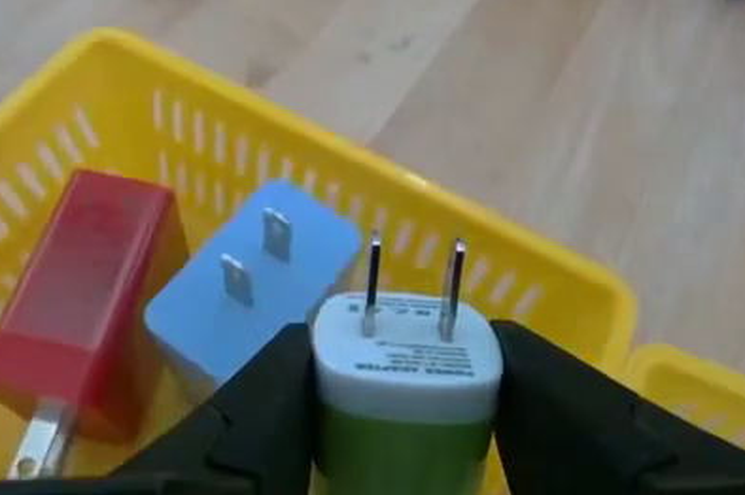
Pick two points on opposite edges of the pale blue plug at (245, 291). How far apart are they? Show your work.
Physical size ≈ 4.7 cm
Endpoints: (177, 364), (326, 205)
Size in pixels = sqrt((326 - 177)^2 + (364 - 205)^2) = 218 px
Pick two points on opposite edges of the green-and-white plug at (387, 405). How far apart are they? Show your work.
Physical size ≈ 2.6 cm
Endpoints: (319, 405), (495, 406)
Size in pixels = sqrt((495 - 319)^2 + (406 - 405)^2) = 176 px
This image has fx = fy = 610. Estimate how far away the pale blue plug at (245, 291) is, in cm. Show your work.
Depth = focal length * physical size / size in pixels = 610 * 4.7 / 218 = 13.2 cm
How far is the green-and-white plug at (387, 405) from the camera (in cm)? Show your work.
Depth = focal length * physical size / size in pixels = 610 * 2.6 / 176 = 9.0 cm
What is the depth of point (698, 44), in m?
0.27
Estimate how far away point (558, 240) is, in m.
0.21
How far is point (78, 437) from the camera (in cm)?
15.7
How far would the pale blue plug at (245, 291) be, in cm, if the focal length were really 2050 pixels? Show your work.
Depth = focal length * physical size / size in pixels = 2050 * 4.7 / 218 = 44.2 cm
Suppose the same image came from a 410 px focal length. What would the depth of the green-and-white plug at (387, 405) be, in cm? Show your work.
Depth = focal length * physical size / size in pixels = 410 * 2.6 / 176 = 6.1 cm
